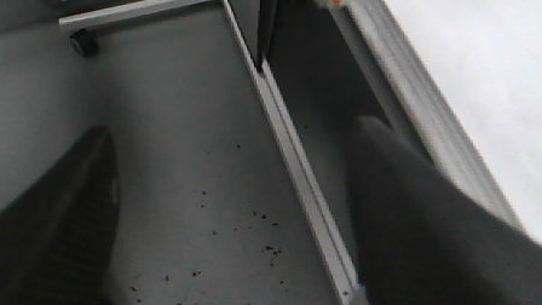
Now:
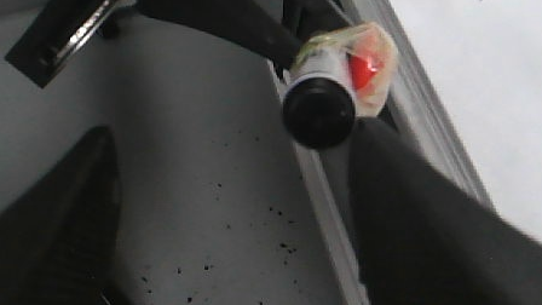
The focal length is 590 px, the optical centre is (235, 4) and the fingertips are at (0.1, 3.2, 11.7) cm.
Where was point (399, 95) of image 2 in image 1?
[367, 28]
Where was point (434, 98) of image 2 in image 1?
[396, 27]
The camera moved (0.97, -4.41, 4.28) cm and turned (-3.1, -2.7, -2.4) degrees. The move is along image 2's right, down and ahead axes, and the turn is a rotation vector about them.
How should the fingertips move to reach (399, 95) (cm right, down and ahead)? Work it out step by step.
Match in image 1: (367, 28)
Lens distortion: small
Without the rotation = (367, 28) rotated by (3.1, 2.7, 2.4) degrees = (396, 2)
Parallax in y = 2 - 95 = -93 px
Pixels from centre = 2 - 4 = -2 px
Depth = (focal length * move down - pixels from centre * move ahead) / parallax = (590 * (-4.41) - (-2) * 4.28) / (-93) = (-2601.9 - (-8.56)) / (-93) = -2593.34 / (-93) = 27.9 cm
Right of the camera = (x - centre x) * depth / focal length = (399 - 235) * 27.9 / 590 = 7.8 cm
Down from the camera = (y - centre y) * depth / focal length = (95 - 4) * 27.9 / 590 = 4.3 cm
From the fingertips = (right, down, depth) - fingertips = (7.8, 4.3, 27.9) - (0.1, 3.2, 11.7) = (7.7, 1.1, 16.2) cm
Would the fingertips close on that exact spot? no
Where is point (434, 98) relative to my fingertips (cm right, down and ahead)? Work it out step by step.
Match in image 1: (396, 27)
Lens distortion: small
Without the rotation = (396, 27) rotated by (3.1, 2.7, 2.4) degrees = (426, 3)
Parallax in y = 3 - 98 = -95 px
Pixels from centre = 3 - 4 = -1 px
Depth = (focal length * move down - pixels from centre * move ahead) / parallax = (590 * (-4.41) - (-1) * 4.28) / (-95) = (-2601.9 - (-4.28)) / (-95) = -2597.62 / (-95) = 27.3 cm
Right of the camera = (x - centre x) * depth / focal length = (434 - 235) * 27.3 / 590 = 9.2 cm
Down from the camera = (y - centre y) * depth / focal length = (98 - 4) * 27.3 / 590 = 4.3 cm
From the fingertips = (right, down, depth) - fingertips = (9.2, 4.3, 27.3) - (0.1, 3.2, 11.7) = (9.1, 1.1, 15.6) cm
Would the fingertips close on that exact spot? no
